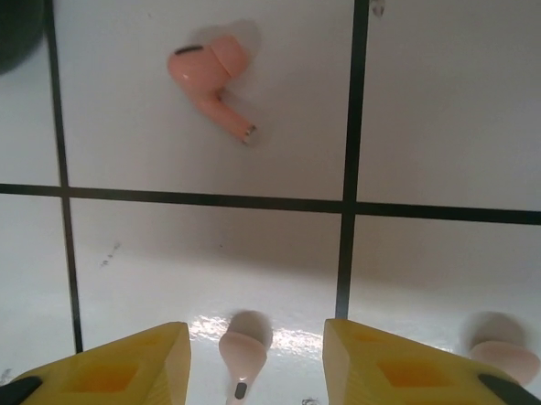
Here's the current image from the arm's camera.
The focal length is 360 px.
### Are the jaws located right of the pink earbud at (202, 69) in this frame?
yes

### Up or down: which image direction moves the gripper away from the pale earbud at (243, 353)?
up

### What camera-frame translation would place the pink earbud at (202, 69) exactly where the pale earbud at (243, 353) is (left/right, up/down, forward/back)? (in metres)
right 0.011 metres, then down 0.089 metres, then forward 0.023 metres

